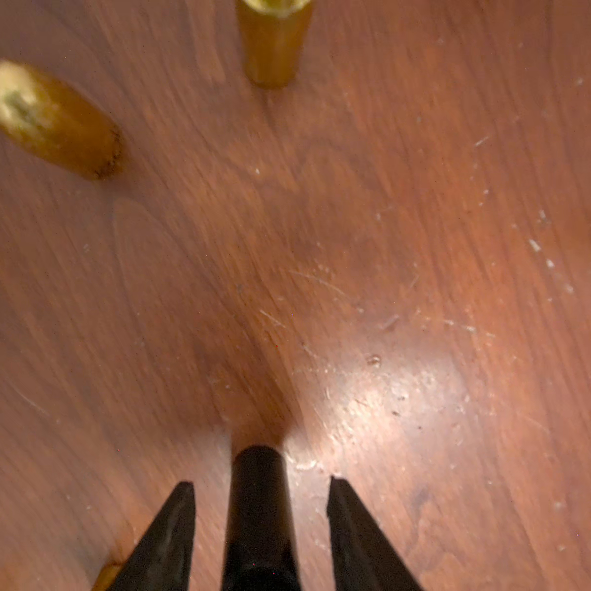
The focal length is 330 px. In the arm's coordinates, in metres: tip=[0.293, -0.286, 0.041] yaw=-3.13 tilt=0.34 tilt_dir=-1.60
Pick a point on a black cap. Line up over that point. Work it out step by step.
Black cap: pixel (257, 512)
Going straight down, the gripper lands at: (264, 460)
Gap right in the image: about -0.002 m
Gap up in the image: about -0.006 m
Image right, in the arm's axes = (cos(yaw), sin(yaw)) = (cos(-3.13), sin(-3.13)) = (-1.000, -0.012)
Image up, in the arm's axes = (-sin(yaw), cos(yaw)) = (0.012, -1.000)
Move = gap right * image right + gap up * image up = -0.002 * (-1.000, -0.012) + (-0.006) * (0.012, -1.000) = (0.002, 0.006) m
New position = tip + move = (0.293, -0.286) + (0.002, 0.006) = (0.295, -0.280) m
Distance to move = sqrt(0.002^2 + 0.006^2) = 0.006 m
Lined up already (within 0.02 m)? 0.006 < 0.02, so yes
